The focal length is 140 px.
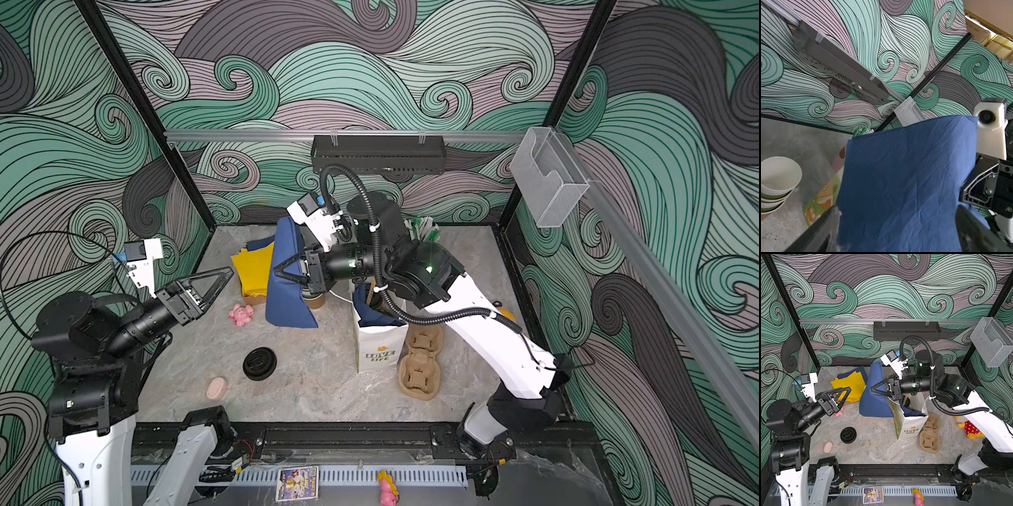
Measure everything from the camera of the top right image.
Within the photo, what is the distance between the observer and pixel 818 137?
0.75 meters

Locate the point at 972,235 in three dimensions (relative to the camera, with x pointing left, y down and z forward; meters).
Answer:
(-0.045, 0.053, 0.069)

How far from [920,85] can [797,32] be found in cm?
74.2

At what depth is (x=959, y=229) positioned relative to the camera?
0.269 feet

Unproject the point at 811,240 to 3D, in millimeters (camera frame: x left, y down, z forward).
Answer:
(33, 48, 64)

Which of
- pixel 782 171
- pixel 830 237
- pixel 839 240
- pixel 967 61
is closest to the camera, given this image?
pixel 830 237

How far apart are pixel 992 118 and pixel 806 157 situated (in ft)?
2.19

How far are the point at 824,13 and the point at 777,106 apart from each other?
0.41 m

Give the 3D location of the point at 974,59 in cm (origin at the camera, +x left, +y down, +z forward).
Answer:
(-54.5, -38.5, 84.1)

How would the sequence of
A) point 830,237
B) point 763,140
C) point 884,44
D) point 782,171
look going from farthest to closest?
point 884,44
point 763,140
point 782,171
point 830,237

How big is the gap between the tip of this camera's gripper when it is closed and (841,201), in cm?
9.5

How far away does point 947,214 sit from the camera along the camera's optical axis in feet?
0.47

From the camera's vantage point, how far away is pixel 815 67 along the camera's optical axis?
61.8 cm

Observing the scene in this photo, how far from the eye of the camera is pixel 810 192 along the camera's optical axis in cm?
53.9

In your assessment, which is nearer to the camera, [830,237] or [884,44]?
[830,237]

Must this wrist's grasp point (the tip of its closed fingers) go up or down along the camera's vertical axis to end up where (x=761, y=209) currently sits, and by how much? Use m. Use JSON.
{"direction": "down", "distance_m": 0.121}

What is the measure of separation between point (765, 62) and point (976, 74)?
1.01 metres

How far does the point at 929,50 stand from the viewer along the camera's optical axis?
828 millimetres

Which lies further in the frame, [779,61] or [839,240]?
[779,61]

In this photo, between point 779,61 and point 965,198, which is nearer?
point 965,198

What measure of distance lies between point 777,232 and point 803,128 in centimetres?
42.3

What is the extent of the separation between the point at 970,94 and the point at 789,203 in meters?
0.98

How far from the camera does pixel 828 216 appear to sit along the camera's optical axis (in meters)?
0.08

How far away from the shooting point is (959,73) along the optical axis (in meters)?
0.88

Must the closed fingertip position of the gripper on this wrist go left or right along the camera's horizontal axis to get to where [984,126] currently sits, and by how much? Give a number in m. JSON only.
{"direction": "right", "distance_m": 0.131}

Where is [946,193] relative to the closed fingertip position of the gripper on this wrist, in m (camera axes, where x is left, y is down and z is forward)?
(-0.057, 0.014, 0.052)

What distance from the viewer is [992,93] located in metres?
0.76
